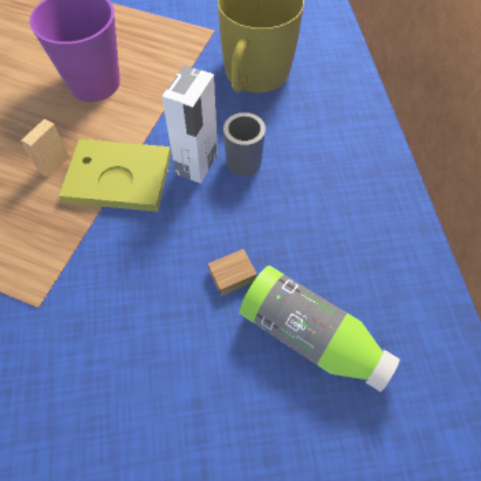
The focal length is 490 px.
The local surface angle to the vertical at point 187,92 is 90°.
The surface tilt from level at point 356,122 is 0°.
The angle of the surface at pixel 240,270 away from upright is 89°.
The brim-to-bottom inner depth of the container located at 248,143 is 4.7cm.
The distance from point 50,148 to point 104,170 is 5.8cm.
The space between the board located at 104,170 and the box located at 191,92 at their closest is 0.9cm.
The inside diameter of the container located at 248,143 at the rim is 3.2cm.
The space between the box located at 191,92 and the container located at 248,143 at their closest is 0.9cm.
